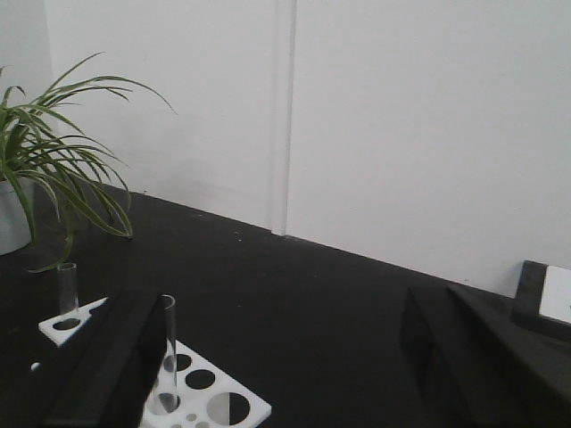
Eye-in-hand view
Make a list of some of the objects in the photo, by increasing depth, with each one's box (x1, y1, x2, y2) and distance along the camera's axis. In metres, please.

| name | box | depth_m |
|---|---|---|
| white tube rack | [38, 299, 271, 428] | 0.318 |
| clear plastic tube | [147, 294, 179, 415] | 0.322 |
| clear plastic tube | [57, 263, 79, 329] | 0.395 |
| green potted plant | [0, 53, 172, 272] | 0.715 |

